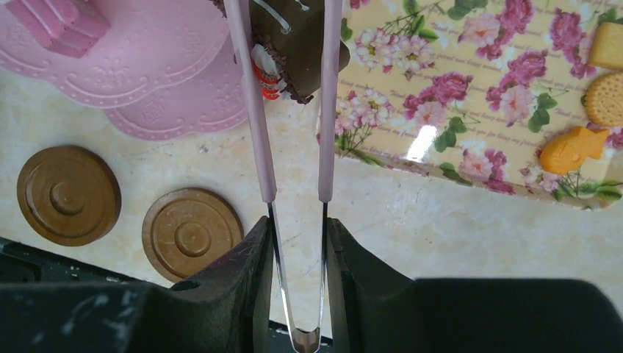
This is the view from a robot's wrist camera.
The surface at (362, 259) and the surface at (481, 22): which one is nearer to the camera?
surface at (362, 259)

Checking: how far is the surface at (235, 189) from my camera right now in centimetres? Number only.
33.5

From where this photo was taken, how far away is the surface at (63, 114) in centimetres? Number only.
33.3

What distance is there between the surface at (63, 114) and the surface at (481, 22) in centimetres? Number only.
42.9

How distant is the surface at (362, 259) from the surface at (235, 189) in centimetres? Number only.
26.1

